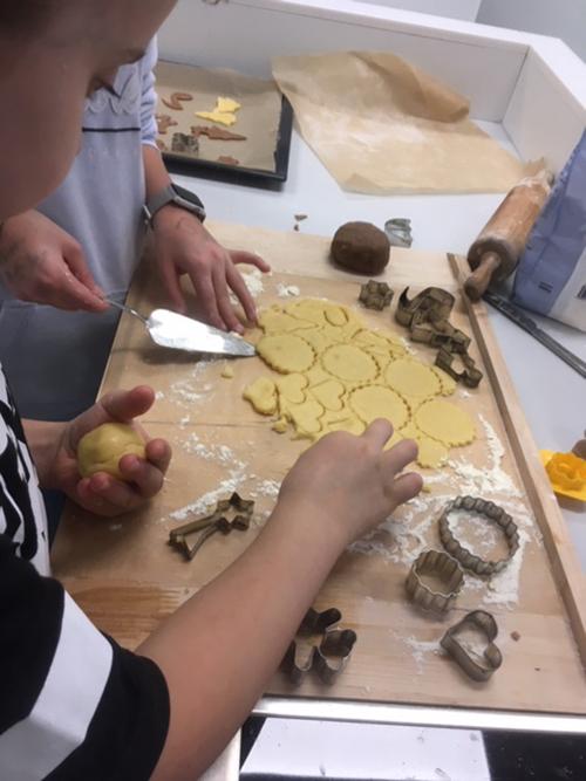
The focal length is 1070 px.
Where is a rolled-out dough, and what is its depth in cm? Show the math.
Location: (352, 381)
Endpoints: (260, 341), (474, 432)
Size in pixels = sqrt((474 - 260)**2 + (432 - 341)**2) = 233 px
Actual size ~ 27.5 cm
Distance = focal length * actual size / size in pixels = 1070 * 27.5 / 233 = 126.3 cm
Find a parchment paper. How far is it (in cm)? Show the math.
Location: (389, 127)
Endpoints: (274, 73), (516, 180)
Size in pixels = sqrt((516 - 274)**2 + (180 - 73)**2) = 265 px
Actual size ~ 45.8 cm
Distance = focal length * actual size / size in pixels = 1070 * 45.8 / 265 = 184.9 cm
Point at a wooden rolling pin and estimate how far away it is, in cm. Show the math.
Location: (506, 233)
Endpoints: (468, 296), (545, 170)
Size in pixels = sqrt((545 - 468)**2 + (296 - 170)**2) = 148 px
Actual size ~ 20.6 cm
Distance = focal length * actual size / size in pixels = 1070 * 20.6 / 148 = 148.9 cm
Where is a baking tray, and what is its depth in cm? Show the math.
Location: (250, 124)
Endpoints: (157, 83), (287, 162)
Size in pixels = sqrt((287 - 157)**2 + (162 - 83)**2) = 152 px
Actual size ~ 25.2 cm
Distance = focal length * actual size / size in pixels = 1070 * 25.2 / 152 = 177.4 cm
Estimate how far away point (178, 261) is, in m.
1.340
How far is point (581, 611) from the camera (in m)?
1.063
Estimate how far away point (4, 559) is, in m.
0.847
